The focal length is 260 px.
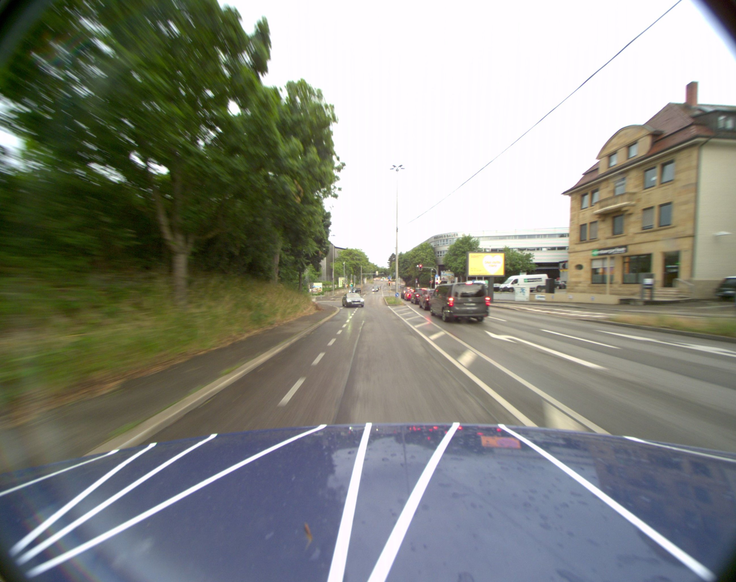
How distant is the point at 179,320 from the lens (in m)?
7.06

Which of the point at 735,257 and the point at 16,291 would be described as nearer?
the point at 16,291

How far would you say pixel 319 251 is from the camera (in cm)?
2261

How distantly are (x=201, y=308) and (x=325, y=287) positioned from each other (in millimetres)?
64975

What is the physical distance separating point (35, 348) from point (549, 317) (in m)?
19.4

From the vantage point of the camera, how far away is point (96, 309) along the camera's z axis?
239 inches

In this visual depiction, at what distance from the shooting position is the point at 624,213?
2240cm

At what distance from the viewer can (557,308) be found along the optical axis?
21.7 meters

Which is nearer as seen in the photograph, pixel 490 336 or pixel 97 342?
pixel 97 342

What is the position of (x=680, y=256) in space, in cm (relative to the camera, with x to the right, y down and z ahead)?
(2227, -264, 1850)

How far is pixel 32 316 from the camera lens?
4.80 metres

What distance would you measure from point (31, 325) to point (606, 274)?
1554 inches

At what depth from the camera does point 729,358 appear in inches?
242

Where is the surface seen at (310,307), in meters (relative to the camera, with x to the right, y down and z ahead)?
(-4.59, 1.09, 20.18)

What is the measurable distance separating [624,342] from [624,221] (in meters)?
23.2

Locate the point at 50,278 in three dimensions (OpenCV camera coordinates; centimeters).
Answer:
(-735, -36, 597)

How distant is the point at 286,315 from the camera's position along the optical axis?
42.0 feet

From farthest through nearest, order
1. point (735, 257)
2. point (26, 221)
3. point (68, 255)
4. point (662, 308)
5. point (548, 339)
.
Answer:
point (735, 257) → point (662, 308) → point (548, 339) → point (68, 255) → point (26, 221)

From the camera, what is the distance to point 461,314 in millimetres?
11416

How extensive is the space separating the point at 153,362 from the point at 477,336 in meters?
9.32

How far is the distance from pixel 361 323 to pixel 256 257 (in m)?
7.16

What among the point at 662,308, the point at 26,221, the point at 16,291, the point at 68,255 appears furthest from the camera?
the point at 662,308
